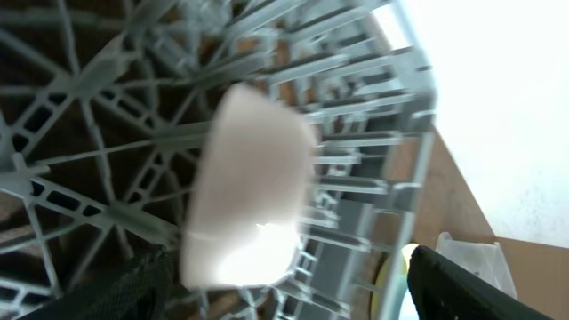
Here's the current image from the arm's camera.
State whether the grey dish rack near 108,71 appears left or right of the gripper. left
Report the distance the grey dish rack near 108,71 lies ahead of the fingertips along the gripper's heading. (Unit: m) approx. 0.11 meters
